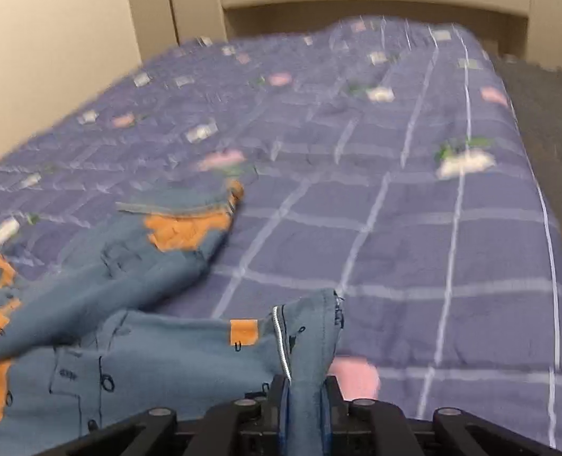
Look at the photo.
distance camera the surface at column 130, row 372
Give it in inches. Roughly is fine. about 6in
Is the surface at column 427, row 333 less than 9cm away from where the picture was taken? no
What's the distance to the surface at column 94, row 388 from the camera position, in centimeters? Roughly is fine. about 16cm
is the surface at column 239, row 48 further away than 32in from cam yes
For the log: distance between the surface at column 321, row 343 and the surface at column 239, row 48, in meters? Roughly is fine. about 1.09m
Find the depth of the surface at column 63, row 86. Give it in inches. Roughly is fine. about 58in
